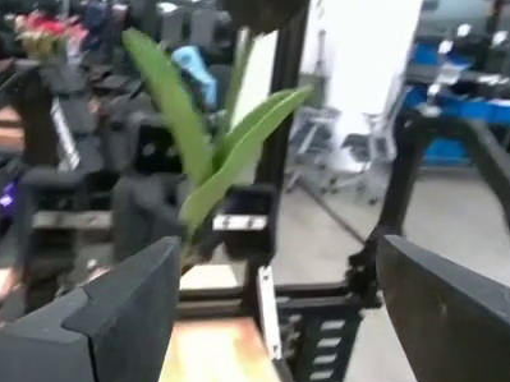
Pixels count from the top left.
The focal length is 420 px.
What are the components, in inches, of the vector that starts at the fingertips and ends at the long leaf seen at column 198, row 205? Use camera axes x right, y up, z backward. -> (-1.4, 0.3, -4.2)
